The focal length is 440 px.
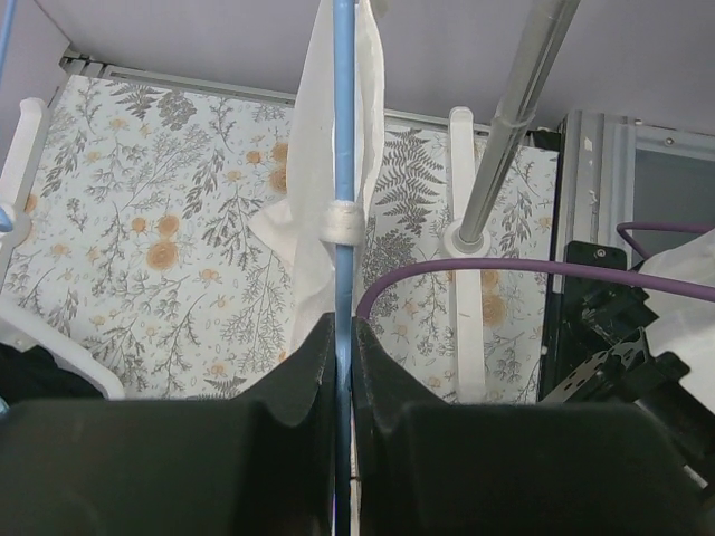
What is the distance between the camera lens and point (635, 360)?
0.762 ft

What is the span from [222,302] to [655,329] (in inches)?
17.02

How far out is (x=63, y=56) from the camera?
666 millimetres

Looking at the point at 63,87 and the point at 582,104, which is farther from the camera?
the point at 63,87

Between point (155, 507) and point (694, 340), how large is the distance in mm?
258

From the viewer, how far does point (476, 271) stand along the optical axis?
0.508 metres

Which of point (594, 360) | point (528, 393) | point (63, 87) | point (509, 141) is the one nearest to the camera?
point (594, 360)

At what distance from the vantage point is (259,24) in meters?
0.544

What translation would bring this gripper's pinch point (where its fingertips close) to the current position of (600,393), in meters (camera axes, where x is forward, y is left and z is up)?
(0.088, -0.139, -0.049)

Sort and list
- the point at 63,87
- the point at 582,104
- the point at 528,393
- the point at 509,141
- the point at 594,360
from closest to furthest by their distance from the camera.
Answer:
the point at 594,360, the point at 509,141, the point at 528,393, the point at 582,104, the point at 63,87

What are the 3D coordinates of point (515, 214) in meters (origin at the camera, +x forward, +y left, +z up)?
(0.548, -0.209, 0.072)

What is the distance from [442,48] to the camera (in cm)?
52.0

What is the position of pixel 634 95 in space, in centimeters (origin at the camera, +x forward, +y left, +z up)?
(54.2, -35.7, 22.1)

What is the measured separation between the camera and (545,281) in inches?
20.48

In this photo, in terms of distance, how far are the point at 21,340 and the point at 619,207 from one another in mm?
728

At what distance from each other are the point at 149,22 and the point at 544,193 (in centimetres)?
57.2

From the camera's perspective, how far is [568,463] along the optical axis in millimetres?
30

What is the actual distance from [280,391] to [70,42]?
0.804m

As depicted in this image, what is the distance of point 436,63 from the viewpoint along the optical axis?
0.545 meters

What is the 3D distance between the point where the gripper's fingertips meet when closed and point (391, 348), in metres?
0.364

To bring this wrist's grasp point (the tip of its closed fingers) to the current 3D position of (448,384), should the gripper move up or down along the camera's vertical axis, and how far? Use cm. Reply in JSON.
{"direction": "down", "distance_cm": 10.8}

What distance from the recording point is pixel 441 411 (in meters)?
0.032

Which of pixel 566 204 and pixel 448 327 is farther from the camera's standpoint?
pixel 566 204

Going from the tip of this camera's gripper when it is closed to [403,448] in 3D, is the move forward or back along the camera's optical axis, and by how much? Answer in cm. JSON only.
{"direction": "back", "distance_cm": 11.7}

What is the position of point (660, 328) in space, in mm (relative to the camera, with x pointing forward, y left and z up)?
(233, -168, -31)

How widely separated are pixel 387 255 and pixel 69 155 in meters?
0.460

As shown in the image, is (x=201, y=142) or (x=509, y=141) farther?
(x=201, y=142)
